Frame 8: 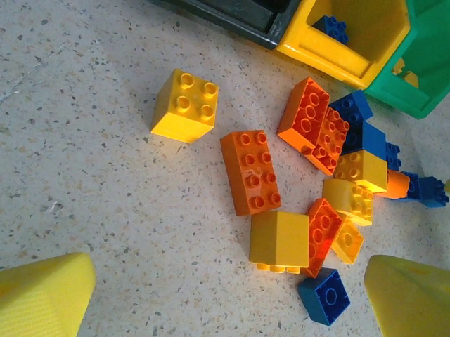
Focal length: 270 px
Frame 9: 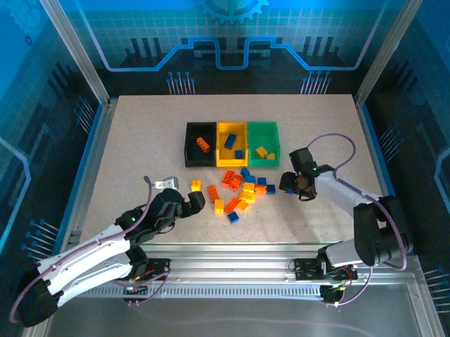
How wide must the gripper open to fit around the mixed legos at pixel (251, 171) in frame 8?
Probably around 3.6 centimetres.
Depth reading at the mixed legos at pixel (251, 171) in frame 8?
The mixed legos at pixel (251, 171) in frame 8 sits about 20.7 centimetres away.
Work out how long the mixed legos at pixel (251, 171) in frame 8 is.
About 6.2 centimetres.
